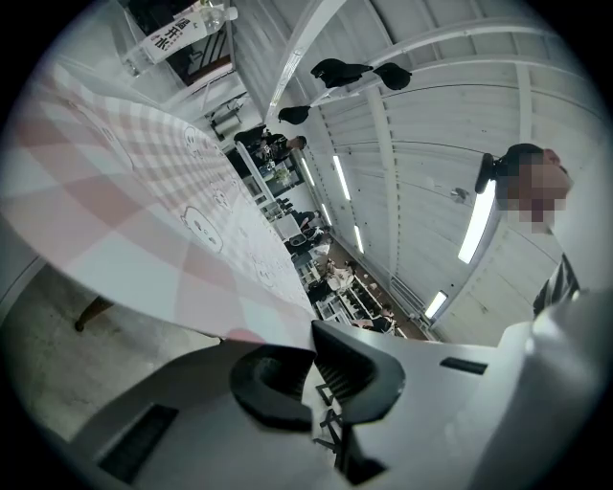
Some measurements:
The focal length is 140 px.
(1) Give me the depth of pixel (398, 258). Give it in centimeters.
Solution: roughly 293.3 cm
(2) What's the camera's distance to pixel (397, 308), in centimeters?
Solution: roughly 335.1 cm
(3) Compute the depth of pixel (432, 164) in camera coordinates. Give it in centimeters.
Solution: roughly 136.7 cm
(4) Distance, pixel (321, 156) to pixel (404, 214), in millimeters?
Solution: roughly 2144 mm
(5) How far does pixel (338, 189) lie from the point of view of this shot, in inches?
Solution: roughly 126.2 in
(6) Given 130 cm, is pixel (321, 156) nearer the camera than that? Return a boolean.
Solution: false
